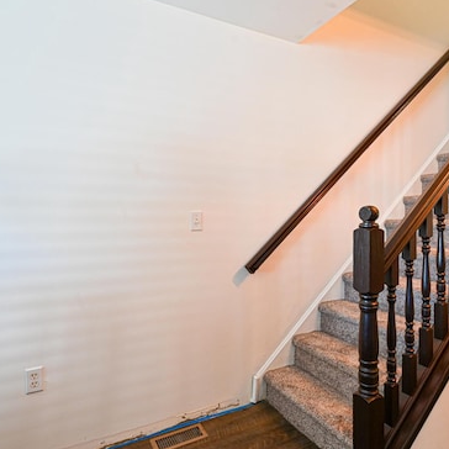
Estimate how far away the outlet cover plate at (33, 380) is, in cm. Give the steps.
Edges: (34, 366), (34, 393)
True size ≈ 11.8 cm
Apparent size = 393 - 366 = 27 px
Focal length ≈ 350 px
Distance from the camera = focal length × true size / apparent size = 350 × 11.8 / 27 = 153.0 cm
